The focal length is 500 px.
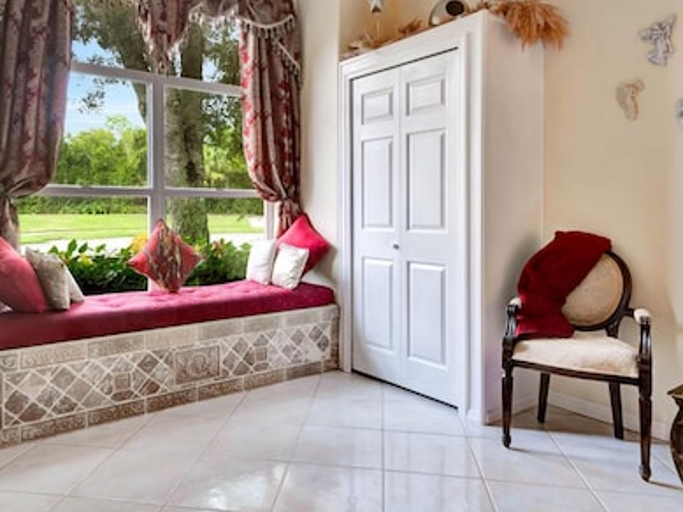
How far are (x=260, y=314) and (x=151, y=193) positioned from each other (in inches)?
45.3

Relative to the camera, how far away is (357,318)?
142 inches

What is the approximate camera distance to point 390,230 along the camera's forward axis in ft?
11.0

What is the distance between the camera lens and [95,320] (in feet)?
8.53

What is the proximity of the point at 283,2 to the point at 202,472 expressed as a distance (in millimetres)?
3304

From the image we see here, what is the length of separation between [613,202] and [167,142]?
2.83m

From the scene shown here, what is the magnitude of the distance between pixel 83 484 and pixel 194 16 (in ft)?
9.81

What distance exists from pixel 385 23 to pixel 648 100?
77.6 inches

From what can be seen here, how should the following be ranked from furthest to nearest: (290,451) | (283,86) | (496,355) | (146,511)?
(283,86) → (496,355) → (290,451) → (146,511)

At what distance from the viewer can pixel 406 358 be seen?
10.8 ft

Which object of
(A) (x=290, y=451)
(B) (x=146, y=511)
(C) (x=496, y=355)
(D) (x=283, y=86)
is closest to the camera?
(B) (x=146, y=511)

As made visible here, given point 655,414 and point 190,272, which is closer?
point 655,414

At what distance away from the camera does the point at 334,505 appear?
2.01 m

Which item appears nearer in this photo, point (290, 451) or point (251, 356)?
point (290, 451)

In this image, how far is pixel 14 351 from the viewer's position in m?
2.35

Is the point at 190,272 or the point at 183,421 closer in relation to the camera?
the point at 183,421

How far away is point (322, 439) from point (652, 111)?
7.78 feet

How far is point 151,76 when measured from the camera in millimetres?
3300

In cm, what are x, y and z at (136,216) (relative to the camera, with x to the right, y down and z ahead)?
(-144, -28, 334)

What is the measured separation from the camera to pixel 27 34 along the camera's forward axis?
2.68 meters

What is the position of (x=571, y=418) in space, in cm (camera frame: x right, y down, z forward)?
(127, 90, 299)

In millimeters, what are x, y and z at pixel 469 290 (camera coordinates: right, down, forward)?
(696, 183, 2866)

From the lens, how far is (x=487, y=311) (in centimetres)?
286
